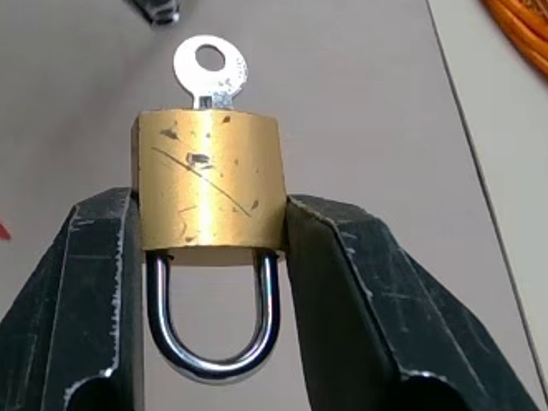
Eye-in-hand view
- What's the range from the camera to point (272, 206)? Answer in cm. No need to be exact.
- Approx. 11 centimetres.
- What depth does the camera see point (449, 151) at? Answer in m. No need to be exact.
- Approx. 0.32 metres.
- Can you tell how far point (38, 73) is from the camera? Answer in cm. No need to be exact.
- Approx. 22 centimetres.
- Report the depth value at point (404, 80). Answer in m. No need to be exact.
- Approx. 0.33 metres.
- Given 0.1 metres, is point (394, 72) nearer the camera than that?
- No.
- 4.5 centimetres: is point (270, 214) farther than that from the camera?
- Yes.
